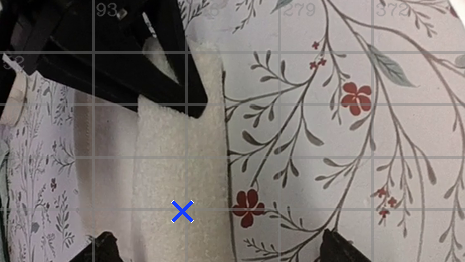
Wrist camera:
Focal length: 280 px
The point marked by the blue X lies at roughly 12 cm from the camera.
